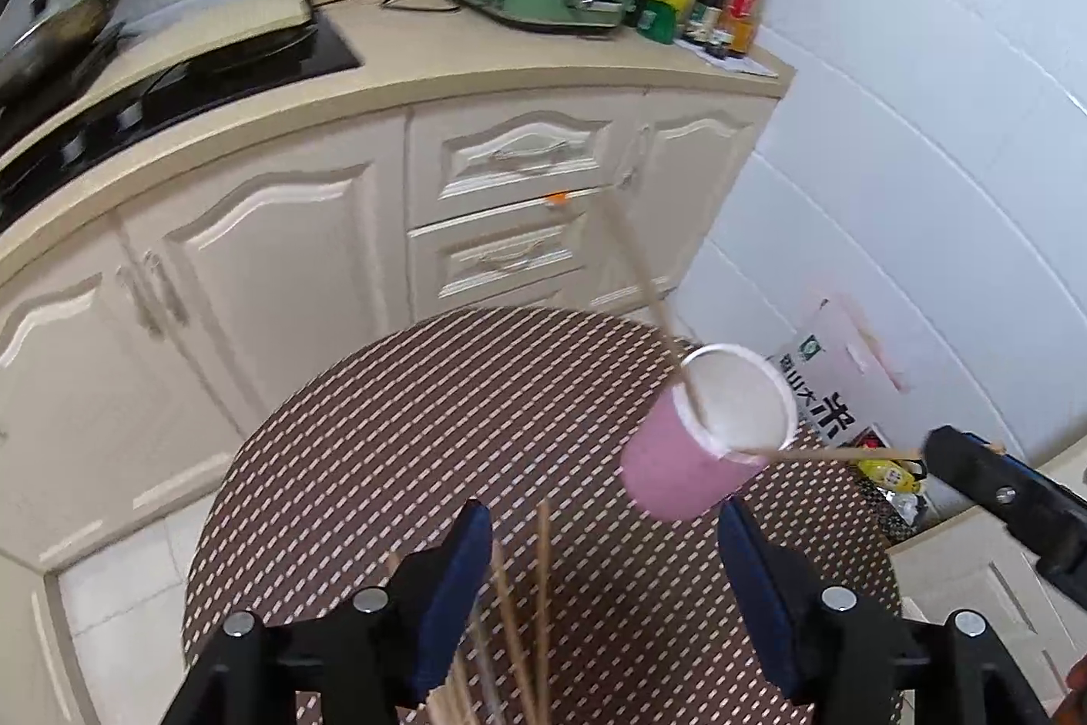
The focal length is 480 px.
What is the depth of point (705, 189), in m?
1.030
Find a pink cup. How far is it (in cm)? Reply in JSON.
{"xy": [680, 465], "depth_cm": 27.0}
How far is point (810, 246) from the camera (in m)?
0.987
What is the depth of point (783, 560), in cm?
8.6
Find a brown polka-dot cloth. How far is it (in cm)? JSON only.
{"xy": [505, 407], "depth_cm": 34.4}
